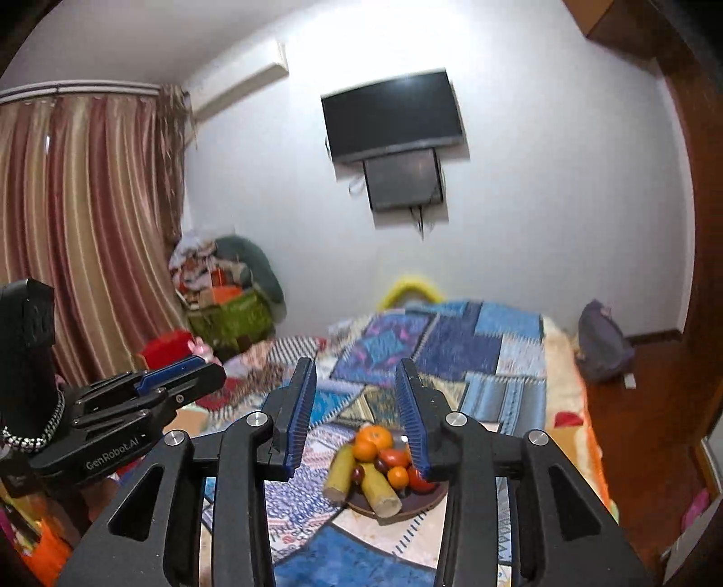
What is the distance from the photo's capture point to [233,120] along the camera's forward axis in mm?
1580

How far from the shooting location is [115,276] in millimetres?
1272

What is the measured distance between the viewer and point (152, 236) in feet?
5.006

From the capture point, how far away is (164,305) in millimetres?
1557

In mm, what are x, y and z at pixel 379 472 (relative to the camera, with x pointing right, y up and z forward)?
(38, -253, 352)

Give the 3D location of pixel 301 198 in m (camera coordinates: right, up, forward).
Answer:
(-0.315, 0.620, 1.618)

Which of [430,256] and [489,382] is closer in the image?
[489,382]

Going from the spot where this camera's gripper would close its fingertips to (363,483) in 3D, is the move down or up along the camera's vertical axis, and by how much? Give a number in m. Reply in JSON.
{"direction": "down", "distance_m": 0.225}

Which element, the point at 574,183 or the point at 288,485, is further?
the point at 574,183

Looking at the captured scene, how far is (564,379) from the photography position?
0.508m

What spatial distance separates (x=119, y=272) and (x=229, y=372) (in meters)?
1.068

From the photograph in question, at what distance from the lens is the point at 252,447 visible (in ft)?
0.209

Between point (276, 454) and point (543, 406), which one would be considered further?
point (543, 406)

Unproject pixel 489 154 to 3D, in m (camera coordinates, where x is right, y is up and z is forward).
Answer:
(0.708, 0.756, 1.186)

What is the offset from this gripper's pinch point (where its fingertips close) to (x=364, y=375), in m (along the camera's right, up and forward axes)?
(0.027, -0.153, 0.557)

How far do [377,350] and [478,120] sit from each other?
1288 millimetres

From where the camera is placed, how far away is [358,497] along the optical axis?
334 millimetres

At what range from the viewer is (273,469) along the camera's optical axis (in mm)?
61

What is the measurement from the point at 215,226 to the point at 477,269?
184.4 cm

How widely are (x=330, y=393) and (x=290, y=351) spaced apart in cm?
52.3

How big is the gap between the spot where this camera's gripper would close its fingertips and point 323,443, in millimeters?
409

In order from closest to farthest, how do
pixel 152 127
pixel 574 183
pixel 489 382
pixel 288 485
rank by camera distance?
pixel 288 485, pixel 489 382, pixel 574 183, pixel 152 127

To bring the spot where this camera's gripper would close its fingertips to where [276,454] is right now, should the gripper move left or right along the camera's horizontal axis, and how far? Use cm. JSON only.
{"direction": "left", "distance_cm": 2.1}

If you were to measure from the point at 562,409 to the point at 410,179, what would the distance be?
4.017ft

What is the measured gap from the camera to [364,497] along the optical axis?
1.100 feet

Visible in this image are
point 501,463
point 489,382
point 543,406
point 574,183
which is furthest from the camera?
point 574,183

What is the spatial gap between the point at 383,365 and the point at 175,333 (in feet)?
3.271
